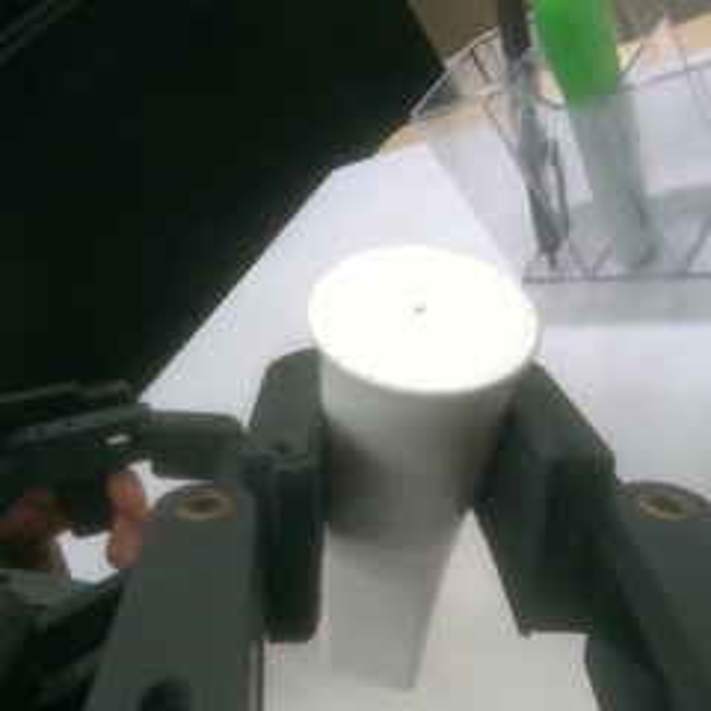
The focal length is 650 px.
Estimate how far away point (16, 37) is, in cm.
114.5
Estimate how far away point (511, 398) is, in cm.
8.3
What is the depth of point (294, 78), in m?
1.42
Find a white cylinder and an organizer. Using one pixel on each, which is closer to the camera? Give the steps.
White cylinder: pixel (425, 324), depth ≈ 7.9 cm
Organizer: pixel (676, 182), depth ≈ 22.2 cm
Comparison: 7.9 < 22.2
Answer: white cylinder
